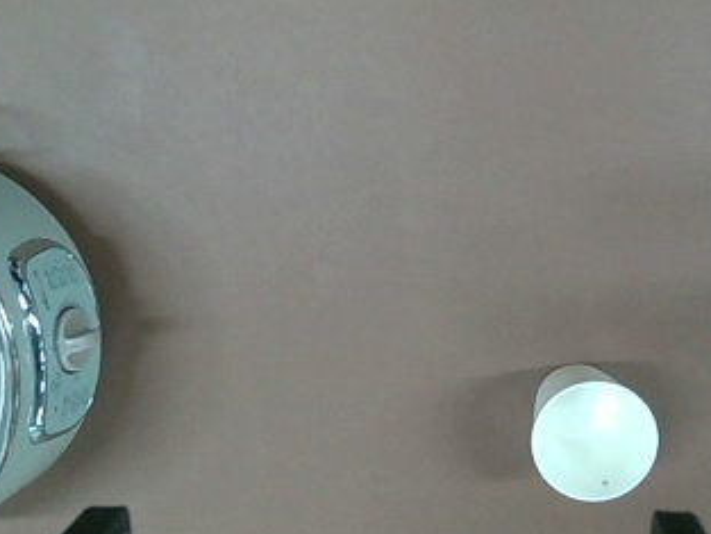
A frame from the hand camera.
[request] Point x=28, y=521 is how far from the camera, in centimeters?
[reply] Somewhere near 67.6cm.
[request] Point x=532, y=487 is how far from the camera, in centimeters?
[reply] Somewhere near 63.0cm.
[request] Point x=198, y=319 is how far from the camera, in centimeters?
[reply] Somewhere near 63.9cm.
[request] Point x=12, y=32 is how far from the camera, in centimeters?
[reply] Somewhere near 62.5cm.
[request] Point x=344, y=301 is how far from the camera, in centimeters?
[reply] Somewhere near 62.5cm.
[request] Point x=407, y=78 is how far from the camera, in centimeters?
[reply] Somewhere near 59.9cm.
